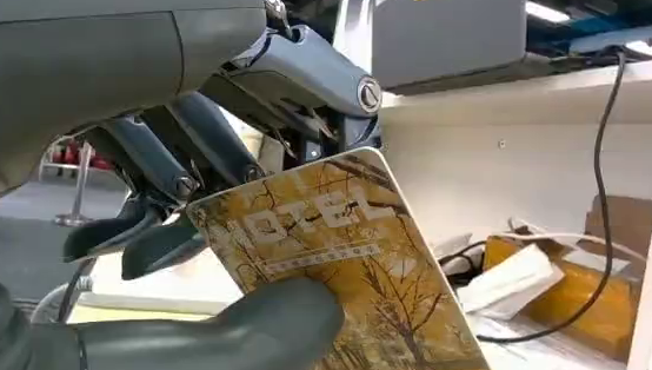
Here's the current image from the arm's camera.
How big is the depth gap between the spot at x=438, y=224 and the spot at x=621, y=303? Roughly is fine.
around 666 mm
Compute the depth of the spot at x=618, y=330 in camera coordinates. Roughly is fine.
around 456 mm
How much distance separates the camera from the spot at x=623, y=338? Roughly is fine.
around 453 mm
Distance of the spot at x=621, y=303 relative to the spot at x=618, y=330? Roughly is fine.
around 25 mm
